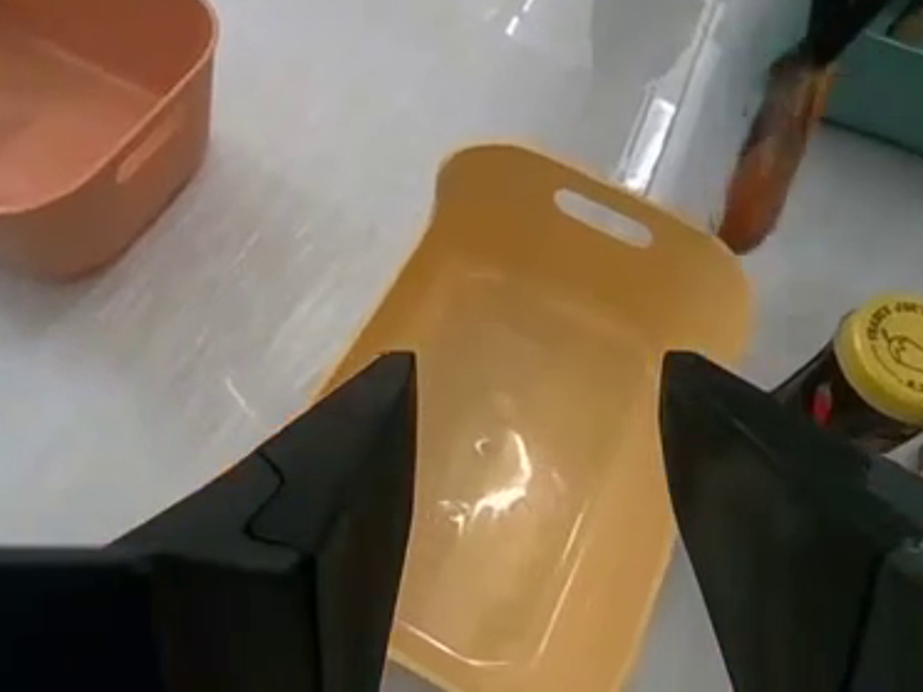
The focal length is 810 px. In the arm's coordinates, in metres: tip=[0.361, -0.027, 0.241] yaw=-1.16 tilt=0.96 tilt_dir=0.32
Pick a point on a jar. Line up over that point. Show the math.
Jar: pixel (891, 380)
Where the gripper would land: (423, 661)
Gap right in the picture ≈ 0.155 m
Gap up in the picture ≈ 0.079 m
Picture right, in the arm's axes = (cos(yaw), sin(yaw)) = (cos(-1.16), sin(-1.16)) = (0.399, -0.917)
Picture up, in the arm's axes = (-sin(yaw), cos(yaw)) = (0.917, 0.399)
Move = gap right × picture right + gap up × picture up = 0.155 × (0.399, -0.917) + 0.079 × (0.917, 0.399) = (0.134, -0.111) m
Target = tip + move = (0.361, -0.027) + (0.134, -0.111) = (0.495, -0.138) m
Length of the move = √(0.134² + (-0.111)²) = 0.174 m
Already lined up (within 0.02 m)? 0.174 ≥ 0.02, so no
